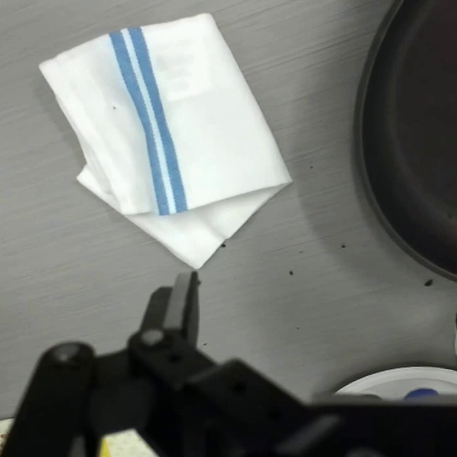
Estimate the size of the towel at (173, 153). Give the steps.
True size ≈ 20.5 cm
Endpoints: (113, 32), (219, 245)
Size in the image = √((219 − 113)² + (245 − 32)²) = 238 px
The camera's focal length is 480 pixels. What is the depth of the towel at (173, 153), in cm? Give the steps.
Depth = focal length × true size ÷ size in the image = 480 × 20.5 ÷ 238 = 41.3 cm
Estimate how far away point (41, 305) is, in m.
0.511
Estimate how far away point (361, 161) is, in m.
0.358
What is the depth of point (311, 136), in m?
0.408
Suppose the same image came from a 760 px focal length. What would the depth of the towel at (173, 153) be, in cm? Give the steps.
Depth = focal length × true size ÷ size in the image = 760 × 20.5 ÷ 238 = 65.5 cm
